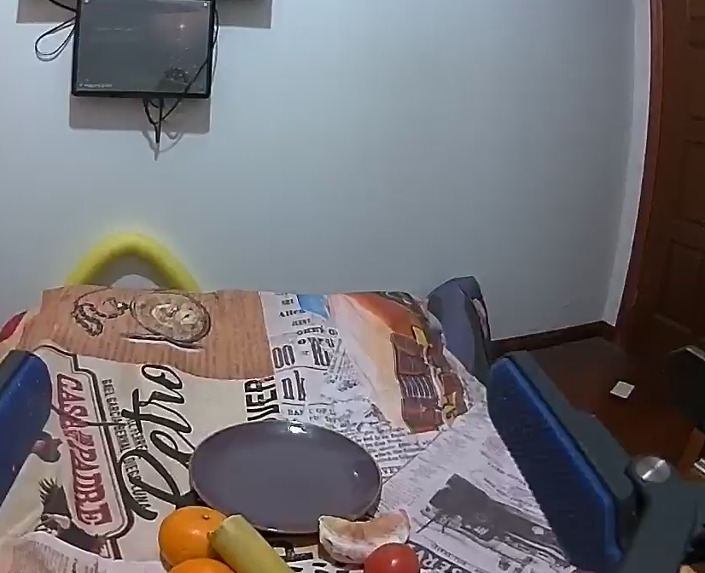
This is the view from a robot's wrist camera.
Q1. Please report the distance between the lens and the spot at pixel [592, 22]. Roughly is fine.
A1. 184 cm

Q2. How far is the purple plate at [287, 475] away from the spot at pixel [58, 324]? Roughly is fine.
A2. 40 cm

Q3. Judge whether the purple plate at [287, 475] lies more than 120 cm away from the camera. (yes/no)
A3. no

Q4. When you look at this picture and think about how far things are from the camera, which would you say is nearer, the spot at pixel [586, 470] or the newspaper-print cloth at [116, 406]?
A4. the spot at pixel [586, 470]

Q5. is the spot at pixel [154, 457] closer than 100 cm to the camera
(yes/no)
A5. yes

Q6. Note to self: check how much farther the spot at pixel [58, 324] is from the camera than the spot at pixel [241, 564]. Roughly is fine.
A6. 32 cm

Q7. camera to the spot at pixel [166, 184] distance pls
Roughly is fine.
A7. 144 cm

